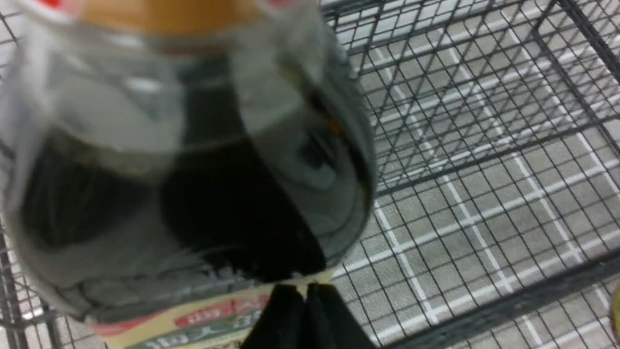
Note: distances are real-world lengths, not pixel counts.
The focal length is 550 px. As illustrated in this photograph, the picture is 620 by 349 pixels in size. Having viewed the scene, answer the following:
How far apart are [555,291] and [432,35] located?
186mm

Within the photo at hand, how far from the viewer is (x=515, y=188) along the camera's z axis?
34.2cm

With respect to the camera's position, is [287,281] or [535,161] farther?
[535,161]

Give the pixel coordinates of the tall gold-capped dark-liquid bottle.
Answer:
[186, 162]

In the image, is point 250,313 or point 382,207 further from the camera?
point 382,207

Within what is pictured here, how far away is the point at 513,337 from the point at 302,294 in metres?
0.235

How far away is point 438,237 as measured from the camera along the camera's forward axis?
12.84 inches

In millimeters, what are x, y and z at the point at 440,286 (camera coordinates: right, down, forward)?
(73, 63, 314)

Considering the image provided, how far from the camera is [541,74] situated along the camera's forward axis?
379 millimetres

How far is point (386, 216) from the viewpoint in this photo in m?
0.326

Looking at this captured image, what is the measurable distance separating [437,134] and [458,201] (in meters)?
0.046

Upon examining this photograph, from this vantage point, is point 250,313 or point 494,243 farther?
point 494,243

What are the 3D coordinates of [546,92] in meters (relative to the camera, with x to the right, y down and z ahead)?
(0.155, -0.054, 0.372)

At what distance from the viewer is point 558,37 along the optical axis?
0.395 metres

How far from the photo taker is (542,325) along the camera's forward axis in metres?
0.307

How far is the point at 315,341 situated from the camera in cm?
9.1

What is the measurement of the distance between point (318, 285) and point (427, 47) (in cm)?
30.1

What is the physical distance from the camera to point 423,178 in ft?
1.113
